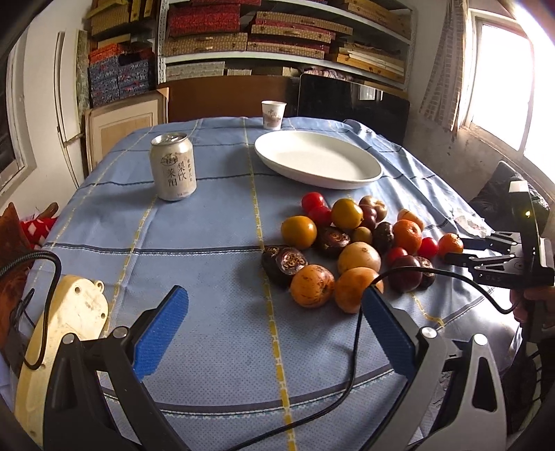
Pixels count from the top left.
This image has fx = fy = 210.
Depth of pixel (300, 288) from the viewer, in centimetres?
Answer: 16.8 cm
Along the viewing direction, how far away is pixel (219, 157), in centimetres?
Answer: 41.1 cm
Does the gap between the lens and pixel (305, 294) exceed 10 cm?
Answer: yes
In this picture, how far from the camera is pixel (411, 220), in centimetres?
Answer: 25.4 cm
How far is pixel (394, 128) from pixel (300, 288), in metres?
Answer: 1.774 m
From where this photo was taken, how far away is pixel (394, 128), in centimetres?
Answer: 139.0 cm
